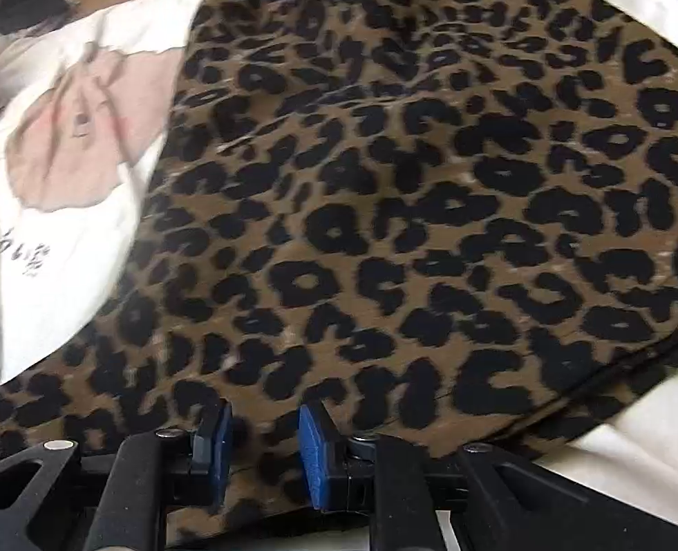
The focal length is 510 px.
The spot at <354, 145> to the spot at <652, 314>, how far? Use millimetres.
approx. 144 millimetres
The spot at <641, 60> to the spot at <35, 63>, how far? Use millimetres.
approx. 570 millimetres
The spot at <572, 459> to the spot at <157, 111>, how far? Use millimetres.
approx. 325 millimetres
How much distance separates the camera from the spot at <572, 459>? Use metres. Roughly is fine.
approx. 0.15 metres
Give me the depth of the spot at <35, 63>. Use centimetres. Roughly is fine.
approx. 47 centimetres
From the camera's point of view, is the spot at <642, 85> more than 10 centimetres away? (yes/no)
yes
